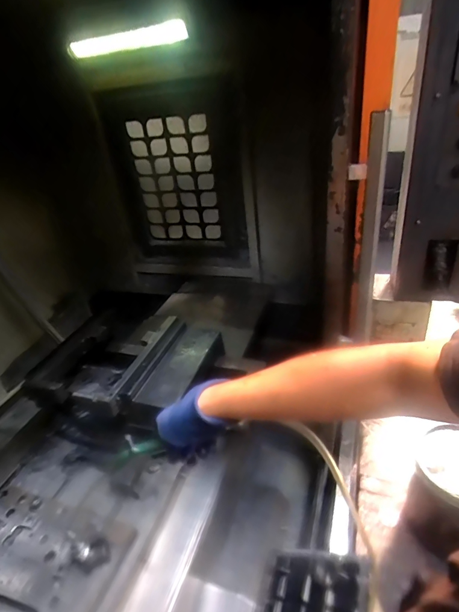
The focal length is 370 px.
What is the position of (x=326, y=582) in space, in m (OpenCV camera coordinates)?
(0.195, 0.554, 0.744)

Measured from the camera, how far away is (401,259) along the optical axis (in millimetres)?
959

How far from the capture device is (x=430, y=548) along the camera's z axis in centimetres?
111.9

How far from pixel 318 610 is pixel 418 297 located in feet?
2.465

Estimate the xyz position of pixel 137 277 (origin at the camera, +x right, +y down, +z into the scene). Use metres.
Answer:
(-0.544, -0.168, 2.181)

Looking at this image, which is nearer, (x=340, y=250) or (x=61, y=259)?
(x=340, y=250)

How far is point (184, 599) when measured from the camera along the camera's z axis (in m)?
0.811

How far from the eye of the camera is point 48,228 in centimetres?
202.2

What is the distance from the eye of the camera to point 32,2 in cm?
145.5

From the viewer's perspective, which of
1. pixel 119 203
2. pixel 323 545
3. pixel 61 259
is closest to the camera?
pixel 323 545

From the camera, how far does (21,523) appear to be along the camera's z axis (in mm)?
755

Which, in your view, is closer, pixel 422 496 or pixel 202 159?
pixel 422 496

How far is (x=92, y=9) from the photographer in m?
1.405

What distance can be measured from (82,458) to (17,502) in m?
0.153

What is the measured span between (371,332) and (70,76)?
167.2 centimetres

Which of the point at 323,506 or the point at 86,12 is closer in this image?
the point at 323,506

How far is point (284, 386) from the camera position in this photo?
1.294 feet

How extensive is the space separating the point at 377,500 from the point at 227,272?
1.208 m

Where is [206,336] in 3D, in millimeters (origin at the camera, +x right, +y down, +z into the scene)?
(-62, 83, 1017)

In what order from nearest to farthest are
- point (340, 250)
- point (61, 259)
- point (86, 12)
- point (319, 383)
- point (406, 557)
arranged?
point (319, 383) → point (340, 250) → point (406, 557) → point (86, 12) → point (61, 259)

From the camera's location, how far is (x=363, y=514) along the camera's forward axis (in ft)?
4.442

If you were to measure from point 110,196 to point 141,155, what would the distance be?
0.268 meters

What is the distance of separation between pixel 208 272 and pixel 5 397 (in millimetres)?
1132
